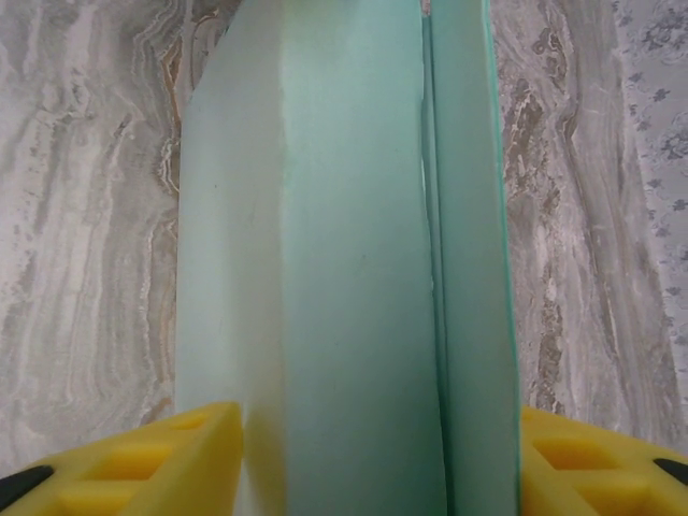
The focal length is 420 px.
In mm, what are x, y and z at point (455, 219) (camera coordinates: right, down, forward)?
(21, -7, 79)

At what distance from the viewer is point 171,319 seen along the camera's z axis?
0.163m

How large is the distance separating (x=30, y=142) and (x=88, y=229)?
3.5 centimetres

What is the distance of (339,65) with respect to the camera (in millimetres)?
90

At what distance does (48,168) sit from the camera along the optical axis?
0.480ft

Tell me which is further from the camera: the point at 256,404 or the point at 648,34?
the point at 648,34

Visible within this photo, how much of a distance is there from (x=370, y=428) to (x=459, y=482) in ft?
0.061

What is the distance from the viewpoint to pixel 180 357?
6.06 inches

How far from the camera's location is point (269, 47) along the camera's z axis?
0.309 ft

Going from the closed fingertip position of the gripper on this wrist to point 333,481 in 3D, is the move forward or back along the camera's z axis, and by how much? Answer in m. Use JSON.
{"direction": "back", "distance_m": 0.017}

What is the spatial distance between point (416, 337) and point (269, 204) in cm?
4.0

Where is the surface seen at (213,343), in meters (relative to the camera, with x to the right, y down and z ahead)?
(-0.037, 0.024, 0.117)

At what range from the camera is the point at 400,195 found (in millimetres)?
89

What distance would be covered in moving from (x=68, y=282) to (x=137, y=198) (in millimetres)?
39

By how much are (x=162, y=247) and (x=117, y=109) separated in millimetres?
56

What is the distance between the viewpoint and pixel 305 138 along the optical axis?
0.281 ft

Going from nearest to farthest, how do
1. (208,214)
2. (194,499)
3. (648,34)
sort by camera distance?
(194,499) → (208,214) → (648,34)

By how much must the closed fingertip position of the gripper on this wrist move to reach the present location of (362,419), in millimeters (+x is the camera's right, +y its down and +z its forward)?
(2, -5, -14)

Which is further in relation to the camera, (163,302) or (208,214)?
(163,302)

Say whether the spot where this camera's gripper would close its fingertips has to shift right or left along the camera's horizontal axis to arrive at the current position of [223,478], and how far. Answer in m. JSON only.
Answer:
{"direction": "left", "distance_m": 0.024}

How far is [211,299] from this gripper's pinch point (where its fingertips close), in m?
0.053

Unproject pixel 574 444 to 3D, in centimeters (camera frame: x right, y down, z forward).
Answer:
(3.9, 3.2, 7.1)

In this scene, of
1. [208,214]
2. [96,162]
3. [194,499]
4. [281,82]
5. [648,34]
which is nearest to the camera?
[194,499]

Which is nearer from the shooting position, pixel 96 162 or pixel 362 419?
pixel 362 419

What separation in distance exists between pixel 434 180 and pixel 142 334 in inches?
4.95

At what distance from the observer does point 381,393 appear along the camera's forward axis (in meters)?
0.081

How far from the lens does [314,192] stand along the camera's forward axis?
0.277 ft
